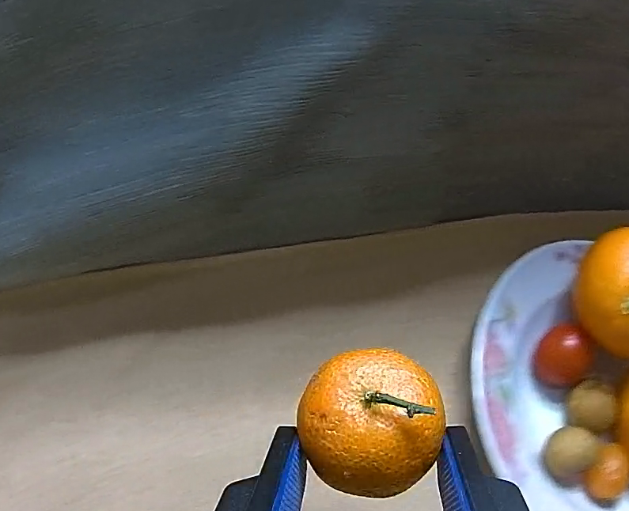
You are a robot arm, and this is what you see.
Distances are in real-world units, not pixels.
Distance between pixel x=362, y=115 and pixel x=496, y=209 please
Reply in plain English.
The segment joining pixel x=362, y=115 and pixel x=496, y=209 has a length of 12.0 cm.
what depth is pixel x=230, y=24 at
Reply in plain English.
Along the camera's viewing axis, pixel x=230, y=24 is 14.2 cm out.
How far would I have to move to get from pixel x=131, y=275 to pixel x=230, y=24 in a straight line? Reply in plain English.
Going straight from pixel x=131, y=275 to pixel x=230, y=24 covers 14.3 cm.
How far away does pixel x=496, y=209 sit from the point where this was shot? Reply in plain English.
In this image, the depth of pixel x=496, y=209 is roughly 25.7 cm.
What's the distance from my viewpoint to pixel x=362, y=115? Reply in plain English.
From the look of it, pixel x=362, y=115 is 17.4 cm from the camera.
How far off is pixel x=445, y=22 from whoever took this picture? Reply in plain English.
In this image, the depth of pixel x=445, y=22 is roughly 14.7 cm.
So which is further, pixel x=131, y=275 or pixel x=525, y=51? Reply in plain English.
Of pixel x=131, y=275 and pixel x=525, y=51, the camera is farther from pixel x=131, y=275.
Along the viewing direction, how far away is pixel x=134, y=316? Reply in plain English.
From the look of it, pixel x=134, y=316 is 23.0 cm from the camera.
